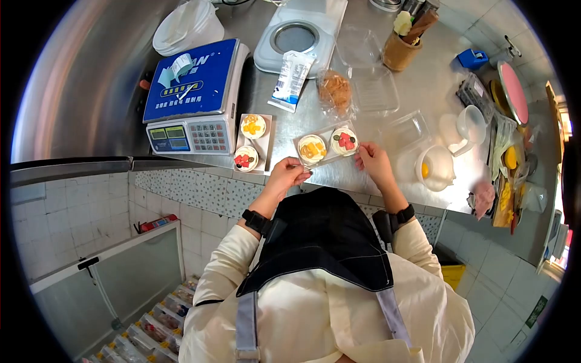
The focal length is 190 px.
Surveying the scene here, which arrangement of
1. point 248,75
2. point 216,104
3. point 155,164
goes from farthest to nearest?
point 155,164
point 248,75
point 216,104

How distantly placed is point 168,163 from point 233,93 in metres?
0.375

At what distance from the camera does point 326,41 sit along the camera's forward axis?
40.2 centimetres

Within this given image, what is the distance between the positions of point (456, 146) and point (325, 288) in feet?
1.951

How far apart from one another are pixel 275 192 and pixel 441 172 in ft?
1.518

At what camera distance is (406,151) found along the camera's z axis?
0.465 metres

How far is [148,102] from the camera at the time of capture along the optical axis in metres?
0.410

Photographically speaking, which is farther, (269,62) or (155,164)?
(155,164)

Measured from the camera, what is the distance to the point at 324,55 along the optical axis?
0.414 m

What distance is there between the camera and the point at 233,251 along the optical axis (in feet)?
1.108

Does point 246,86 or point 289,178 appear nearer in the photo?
point 289,178

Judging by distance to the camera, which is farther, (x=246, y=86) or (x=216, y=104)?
(x=246, y=86)

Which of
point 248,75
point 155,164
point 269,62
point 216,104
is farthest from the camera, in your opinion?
point 155,164

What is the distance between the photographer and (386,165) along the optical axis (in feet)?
1.228

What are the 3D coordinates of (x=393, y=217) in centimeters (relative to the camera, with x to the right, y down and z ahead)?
(20.3, 7.0, 33.7)

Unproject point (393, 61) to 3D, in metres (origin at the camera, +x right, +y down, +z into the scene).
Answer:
(0.277, -0.340, 0.381)

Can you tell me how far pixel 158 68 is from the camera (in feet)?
1.304

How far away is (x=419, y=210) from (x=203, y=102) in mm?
1418

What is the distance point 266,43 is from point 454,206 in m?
0.782

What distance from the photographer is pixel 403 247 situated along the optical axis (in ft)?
1.050

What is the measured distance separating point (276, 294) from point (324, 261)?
0.070 meters

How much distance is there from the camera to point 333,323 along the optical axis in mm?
150

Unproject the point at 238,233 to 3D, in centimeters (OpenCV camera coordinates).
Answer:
(-11.4, 10.4, 36.1)
